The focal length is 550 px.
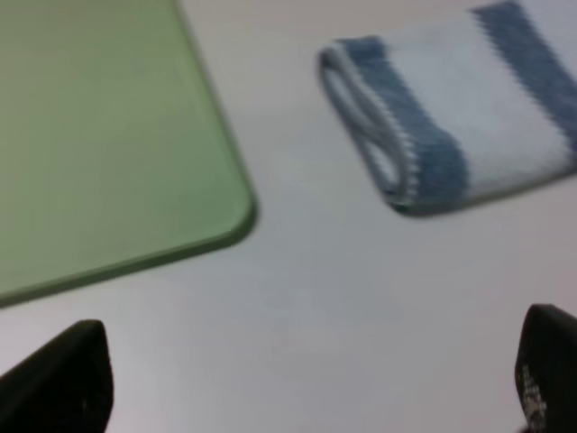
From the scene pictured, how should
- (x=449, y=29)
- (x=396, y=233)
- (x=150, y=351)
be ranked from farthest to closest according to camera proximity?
1. (x=449, y=29)
2. (x=396, y=233)
3. (x=150, y=351)

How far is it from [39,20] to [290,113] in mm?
242

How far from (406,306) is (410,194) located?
77 mm

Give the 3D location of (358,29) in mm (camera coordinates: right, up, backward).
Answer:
(64, 168, -503)

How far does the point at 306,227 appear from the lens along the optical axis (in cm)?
39.4

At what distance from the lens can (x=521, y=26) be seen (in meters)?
0.468

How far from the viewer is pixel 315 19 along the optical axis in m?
0.507

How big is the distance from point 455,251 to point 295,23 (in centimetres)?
25.5

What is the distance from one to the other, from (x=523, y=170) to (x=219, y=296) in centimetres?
23.7

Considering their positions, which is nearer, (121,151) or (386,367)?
(386,367)

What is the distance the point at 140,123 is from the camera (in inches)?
17.06

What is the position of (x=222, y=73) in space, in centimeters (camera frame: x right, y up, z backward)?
(-5.5, 11.9, -46.7)

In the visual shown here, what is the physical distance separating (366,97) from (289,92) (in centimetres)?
7.7

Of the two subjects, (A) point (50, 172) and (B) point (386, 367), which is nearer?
(B) point (386, 367)

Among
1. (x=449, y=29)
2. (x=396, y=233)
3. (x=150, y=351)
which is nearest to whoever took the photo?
(x=150, y=351)

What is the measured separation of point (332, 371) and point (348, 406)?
0.022 m

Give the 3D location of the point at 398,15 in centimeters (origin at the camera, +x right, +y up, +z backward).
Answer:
(10.3, 18.4, -51.4)

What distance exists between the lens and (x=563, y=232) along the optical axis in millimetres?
406

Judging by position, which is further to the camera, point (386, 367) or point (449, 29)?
point (449, 29)

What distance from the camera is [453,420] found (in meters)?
0.335

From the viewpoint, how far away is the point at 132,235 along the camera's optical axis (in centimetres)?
38.2

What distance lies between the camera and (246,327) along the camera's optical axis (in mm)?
354

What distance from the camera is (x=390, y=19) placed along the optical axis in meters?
0.511
